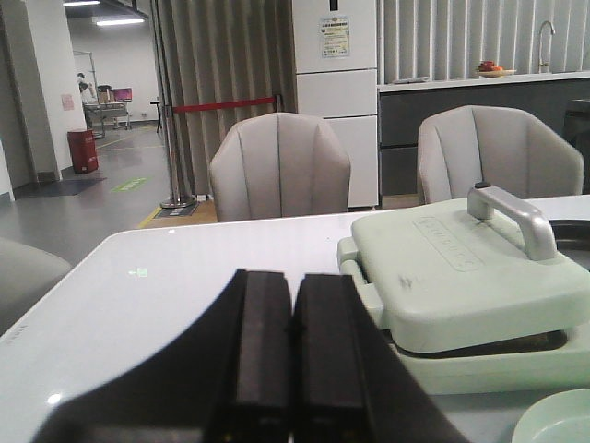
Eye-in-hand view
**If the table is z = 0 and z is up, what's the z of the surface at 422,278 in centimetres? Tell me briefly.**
Its height is 10 centimetres.

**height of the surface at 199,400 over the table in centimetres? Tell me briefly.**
It's 24 centimetres up.

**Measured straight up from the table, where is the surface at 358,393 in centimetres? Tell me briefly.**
Its height is 23 centimetres.

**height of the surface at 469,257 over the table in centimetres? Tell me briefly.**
It's 11 centimetres up.

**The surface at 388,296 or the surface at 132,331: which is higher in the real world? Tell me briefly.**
The surface at 388,296 is higher.

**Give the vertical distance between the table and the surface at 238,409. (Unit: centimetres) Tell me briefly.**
Its height is 23 centimetres.

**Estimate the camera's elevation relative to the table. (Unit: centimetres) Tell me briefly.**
The camera is at 28 centimetres.

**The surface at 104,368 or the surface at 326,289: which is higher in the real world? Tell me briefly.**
It's the surface at 326,289.

